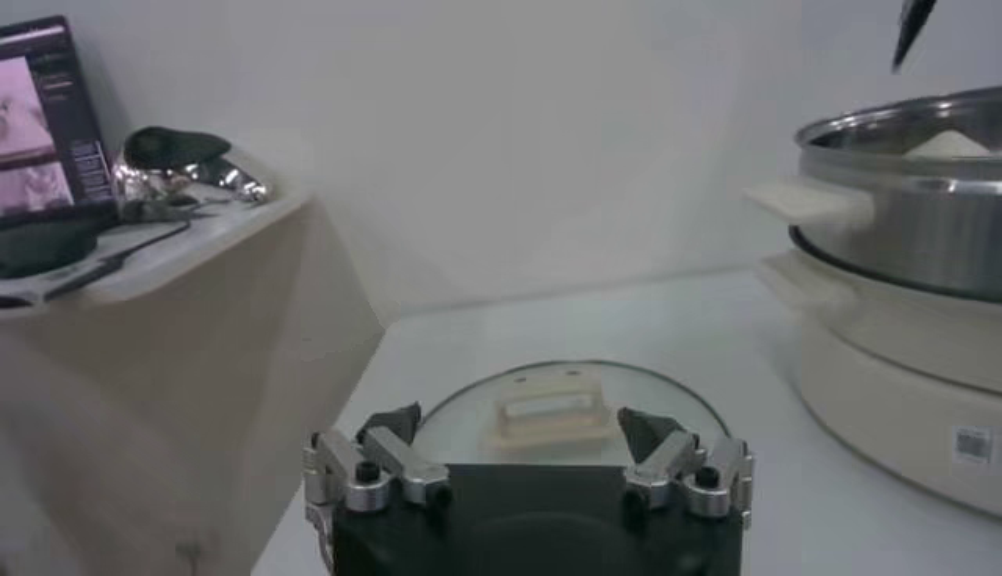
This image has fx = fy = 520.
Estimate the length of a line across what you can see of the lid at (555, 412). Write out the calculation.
Real size ≈ 26.7 cm
Edges: (435, 410), (718, 415)
Size in pixels = √((718 − 435)² + (415 − 410)²) = 283 px
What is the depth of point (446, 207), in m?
0.699
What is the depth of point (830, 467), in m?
0.373
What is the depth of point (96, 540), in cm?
100.0
